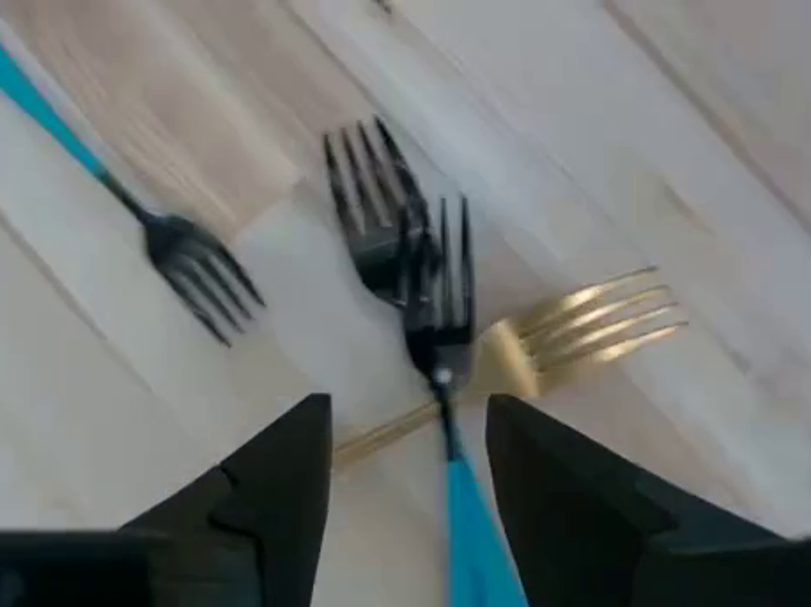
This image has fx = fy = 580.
Question: How deep is the turquoise-handled fork at <441, 381> relative to the fingertips, in the gripper's pointing direction, in millimetres? Answer in JSON.
Answer: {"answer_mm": 72}

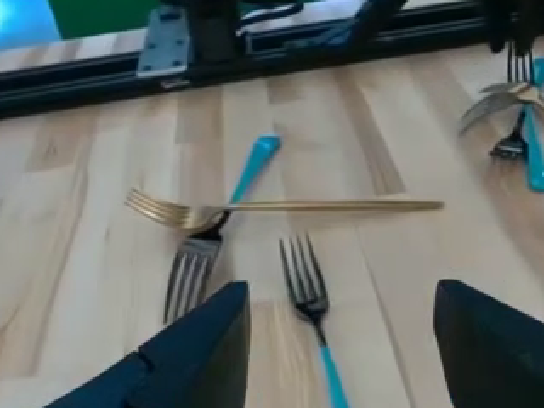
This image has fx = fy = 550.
Question: How deep is the turquoise-handled fork at <322, 344> relative to the fingertips, in the gripper's pointing direction, in millimetres? Answer in JSON.
Answer: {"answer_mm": 161}

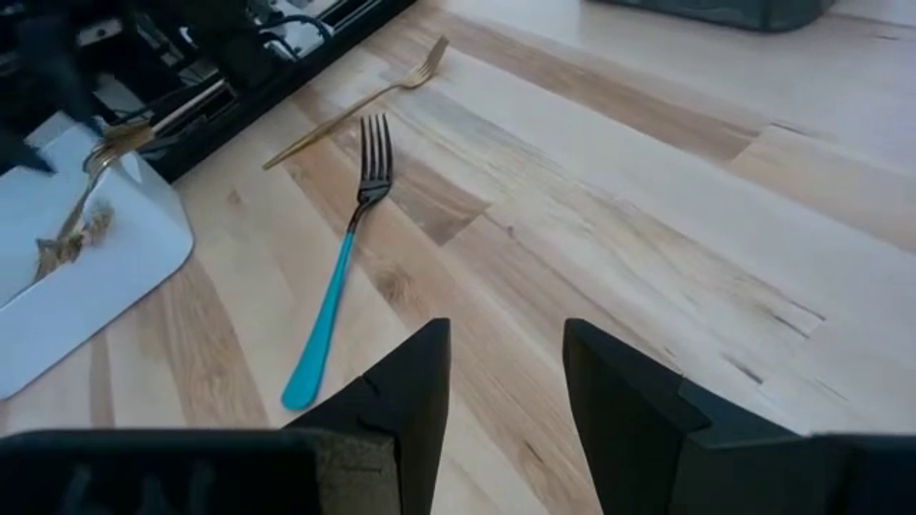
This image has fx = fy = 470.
Question: How deep is the gold fork at <357, 108> relative to the fingertips, in the gripper's pointing direction, in millimetres? Answer in JSON.
Answer: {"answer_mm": 321}

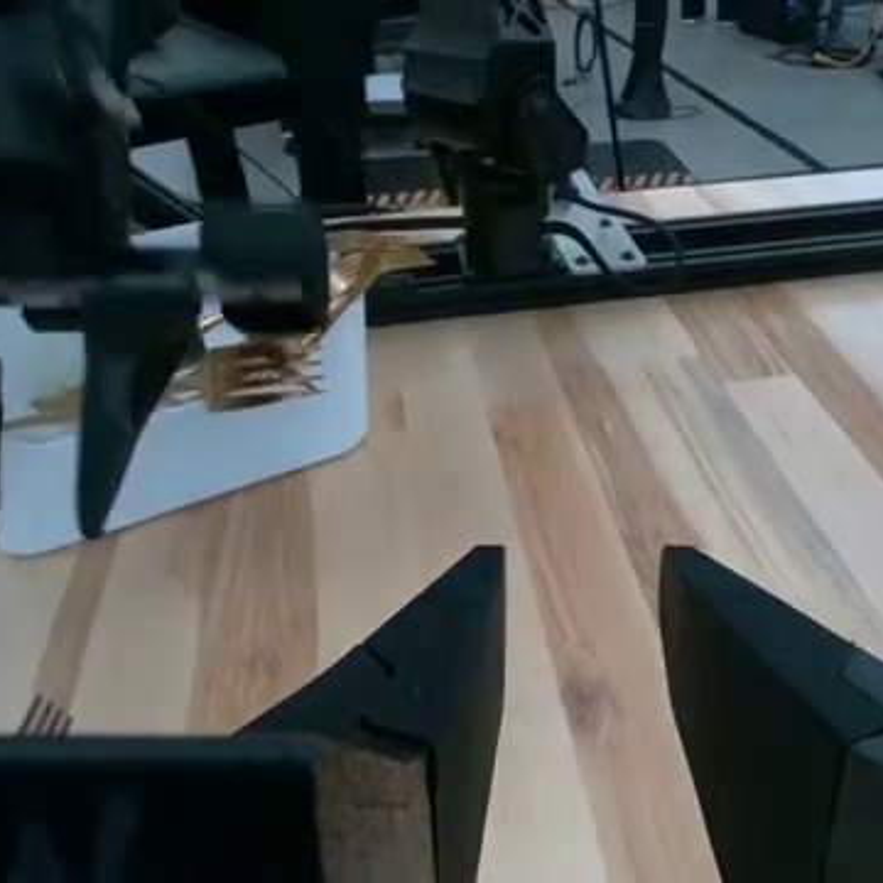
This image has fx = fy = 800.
Question: How deep is the gold forks at <258, 369> relative to the fingertips, in the gripper's pointing direction, in millimetres? Answer in JSON.
Answer: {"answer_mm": 210}

